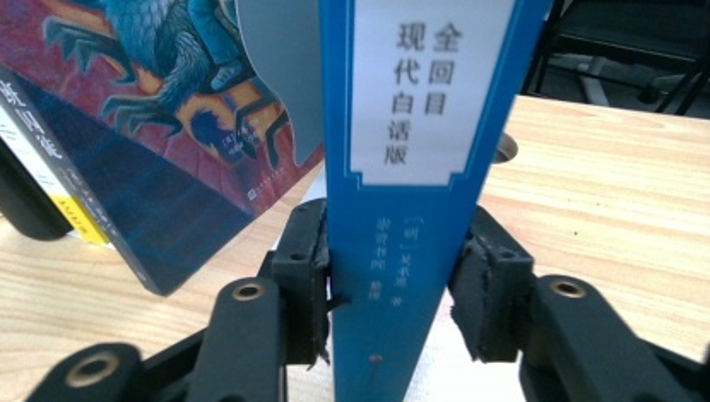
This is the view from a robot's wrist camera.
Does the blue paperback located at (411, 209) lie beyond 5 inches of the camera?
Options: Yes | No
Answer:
No
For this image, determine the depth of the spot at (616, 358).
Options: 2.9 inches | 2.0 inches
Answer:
2.0 inches
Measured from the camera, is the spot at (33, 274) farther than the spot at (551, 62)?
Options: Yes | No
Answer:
No
